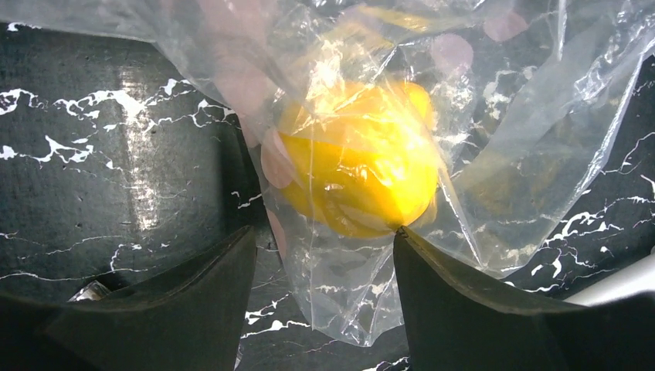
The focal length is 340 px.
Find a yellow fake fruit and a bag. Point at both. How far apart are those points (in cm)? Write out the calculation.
Yellow fake fruit: at (360, 147), depth: about 12.3 cm
Bag: at (417, 104), depth: about 14.2 cm
Offset across the image: about 3.3 cm
Depth offset = 14.2 - 12.3 = 1.9 cm
Straight-line distance = sqrt(offset across the image^2 + depth offset^2) = sqrt(3.3^2 + 1.9^2) = 3.8 cm
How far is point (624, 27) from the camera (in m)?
0.222
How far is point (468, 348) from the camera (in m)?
0.068
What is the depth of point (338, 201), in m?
0.131
